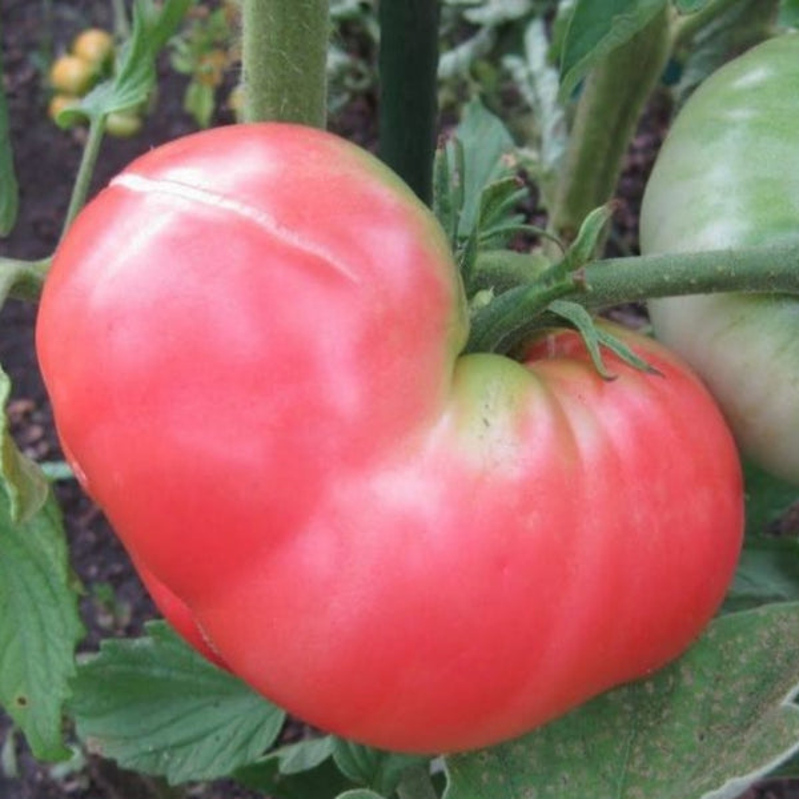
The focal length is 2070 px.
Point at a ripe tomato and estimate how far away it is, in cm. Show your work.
Location: (373, 449)
Edges: (64, 241), (671, 657)
Apparent size = sqrt((671 - 64)^2 + (657 - 241)^2) = 736 px
Physical size ≈ 12.8 cm
Distance = focal length * physical size / apparent size = 2070 * 12.8 / 736 = 36.0 cm
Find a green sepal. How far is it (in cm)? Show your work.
Location: (598, 338)
Edges: (550, 302), (659, 373)
Apparent size = sqrt((659 - 550)^2 + (373 - 302)^2) = 130 px
Physical size ≈ 2.4 cm
Distance = focal length * physical size / apparent size = 2070 * 2.4 / 130 = 38.2 cm
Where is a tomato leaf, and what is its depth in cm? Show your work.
Location: (169, 710)
Edges: (76, 681), (273, 742)
Apparent size = sqrt((273 - 76)^2 + (742 - 681)^2) = 206 px
Physical size ≈ 5.2 cm
Distance = focal length * physical size / apparent size = 2070 * 5.2 / 206 = 52.3 cm
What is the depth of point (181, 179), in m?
0.363
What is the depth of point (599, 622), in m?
0.370
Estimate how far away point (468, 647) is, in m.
0.361
